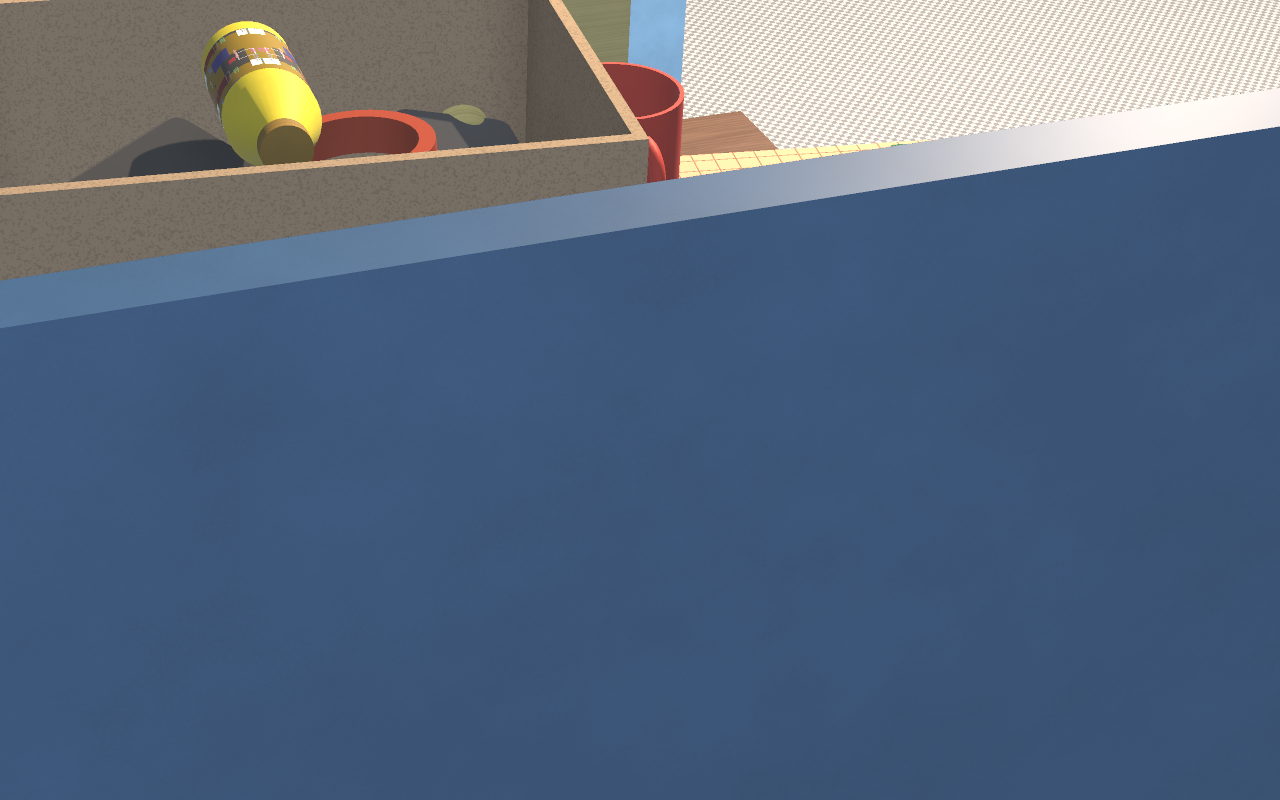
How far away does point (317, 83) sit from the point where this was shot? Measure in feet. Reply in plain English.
It's about 4.9ft away.
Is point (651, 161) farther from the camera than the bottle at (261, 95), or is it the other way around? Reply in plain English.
I'd go with point (651, 161).
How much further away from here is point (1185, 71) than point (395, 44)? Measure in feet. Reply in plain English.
Just about 7.0ft.
